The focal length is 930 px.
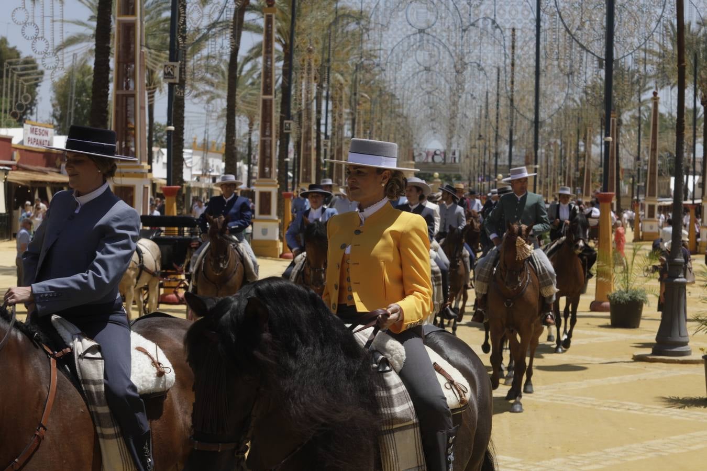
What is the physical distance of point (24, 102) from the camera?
27594mm

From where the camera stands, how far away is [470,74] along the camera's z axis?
4203cm

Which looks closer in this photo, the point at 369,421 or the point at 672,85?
the point at 369,421

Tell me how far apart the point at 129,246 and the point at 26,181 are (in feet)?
130

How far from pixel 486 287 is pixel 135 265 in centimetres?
654

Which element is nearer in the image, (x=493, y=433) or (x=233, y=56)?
(x=493, y=433)

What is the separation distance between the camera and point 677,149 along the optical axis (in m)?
14.2

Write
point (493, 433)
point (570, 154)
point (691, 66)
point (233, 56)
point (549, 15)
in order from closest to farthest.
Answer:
1. point (493, 433)
2. point (549, 15)
3. point (233, 56)
4. point (691, 66)
5. point (570, 154)

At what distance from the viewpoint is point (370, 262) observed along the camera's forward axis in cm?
449

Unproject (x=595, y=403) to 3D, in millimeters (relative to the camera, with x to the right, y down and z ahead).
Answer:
(2823, 1962, 10805)

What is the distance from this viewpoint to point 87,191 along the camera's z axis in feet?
16.4

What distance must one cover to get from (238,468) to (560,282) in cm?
1228

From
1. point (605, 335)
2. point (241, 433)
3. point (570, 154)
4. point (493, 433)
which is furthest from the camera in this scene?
point (570, 154)

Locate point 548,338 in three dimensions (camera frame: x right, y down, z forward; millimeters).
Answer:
(3386, 1786, 16094)

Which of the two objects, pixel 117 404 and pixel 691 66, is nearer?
pixel 117 404

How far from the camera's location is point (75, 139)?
4988mm

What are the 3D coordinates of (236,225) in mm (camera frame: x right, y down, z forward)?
(-1652, -144, 13086)

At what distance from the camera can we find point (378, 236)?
4531mm

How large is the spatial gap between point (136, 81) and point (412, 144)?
5432 centimetres

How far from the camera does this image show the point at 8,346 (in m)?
4.42

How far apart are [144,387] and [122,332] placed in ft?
1.03

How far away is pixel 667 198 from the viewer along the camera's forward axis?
71.1 metres

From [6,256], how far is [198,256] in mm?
20017
